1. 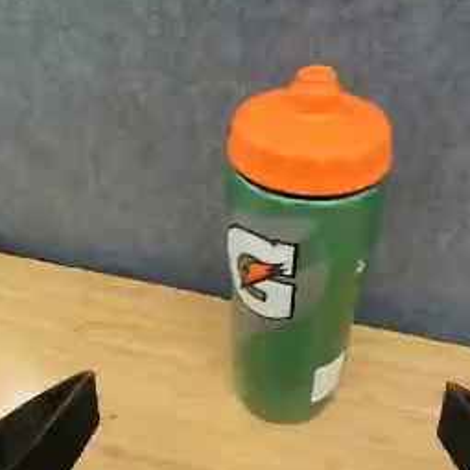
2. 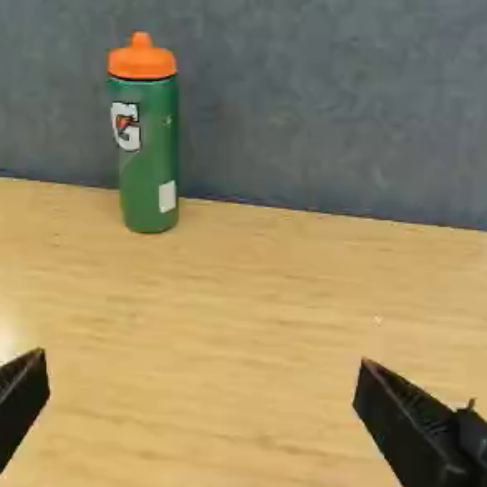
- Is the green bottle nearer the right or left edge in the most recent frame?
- Left.
